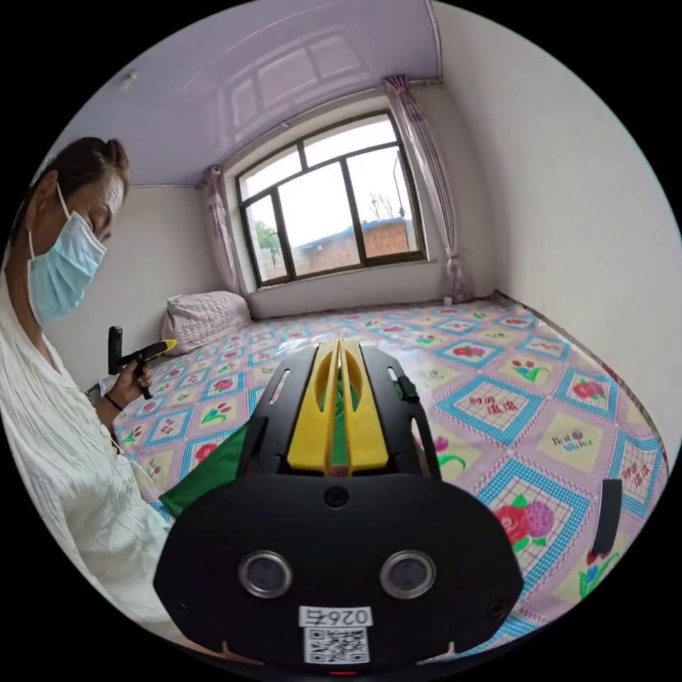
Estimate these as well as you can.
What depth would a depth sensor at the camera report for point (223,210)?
6 ft

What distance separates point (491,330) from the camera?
3 ft

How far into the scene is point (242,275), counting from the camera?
8 ft

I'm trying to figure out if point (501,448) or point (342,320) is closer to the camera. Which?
point (501,448)

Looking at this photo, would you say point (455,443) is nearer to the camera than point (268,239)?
yes

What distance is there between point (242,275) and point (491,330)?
9 ft

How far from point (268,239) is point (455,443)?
9 ft

